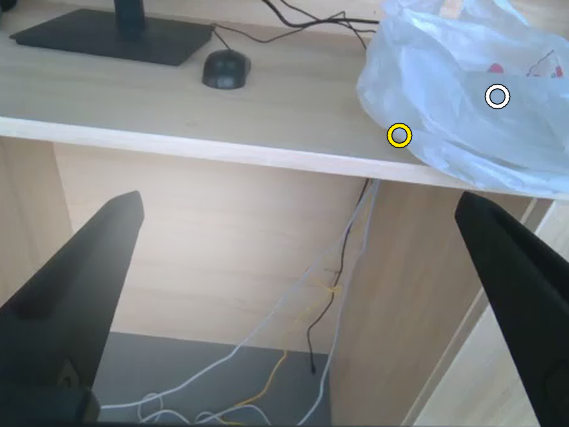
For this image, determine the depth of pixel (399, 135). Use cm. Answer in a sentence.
The camera is 34.5 centimeters from pixel (399, 135).
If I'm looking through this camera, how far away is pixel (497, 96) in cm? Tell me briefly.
27.5 centimeters or so.
